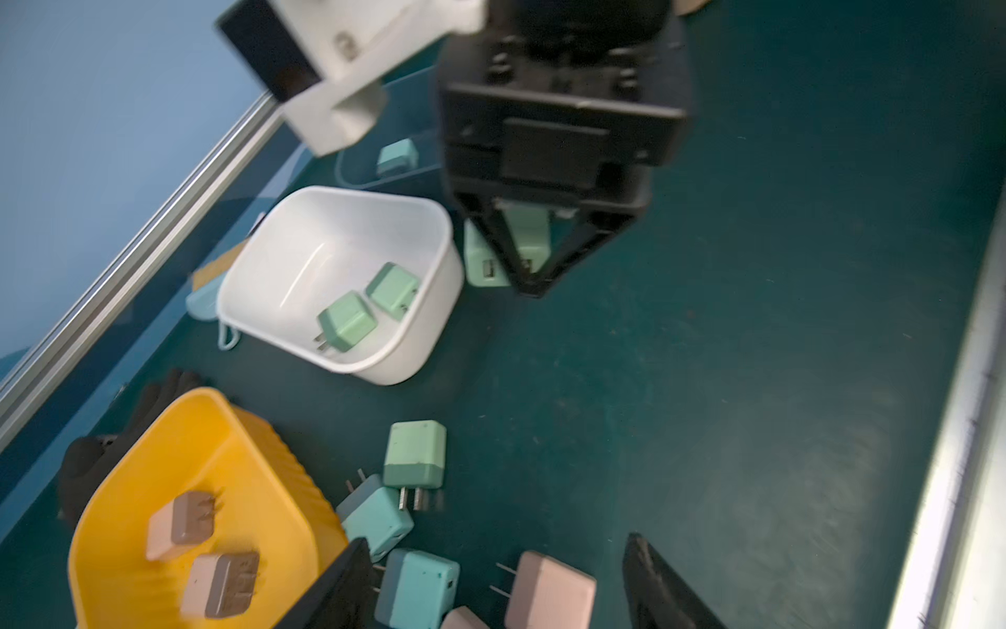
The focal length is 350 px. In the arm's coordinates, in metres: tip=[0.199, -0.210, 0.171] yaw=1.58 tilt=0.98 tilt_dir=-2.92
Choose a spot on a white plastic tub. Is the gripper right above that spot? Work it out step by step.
White plastic tub: pixel (304, 261)
Where the gripper would land: (569, 531)
Offset right in the image ≈ -0.283 m
Offset up in the image ≈ 0.266 m
Image right, in the arm's axes = (cos(yaw), sin(yaw)) = (cos(1.58), sin(1.58)) = (-0.009, 1.000)
Image up, in the arm's axes = (-sin(yaw), cos(yaw)) = (-1.000, -0.009)
Move = offset right × image right + offset up × image up = -0.283 × (-0.009, 1.000) + 0.266 × (-1.000, -0.009) = (-0.263, -0.285) m
New position = tip + move = (0.199, -0.210) + (-0.263, -0.285) = (-0.064, -0.495) m
Length of the move = √((-0.263)² + (-0.285)²) = 0.388 m
Lined up (within 0.02 m)? 0.388 ≥ 0.02, so no
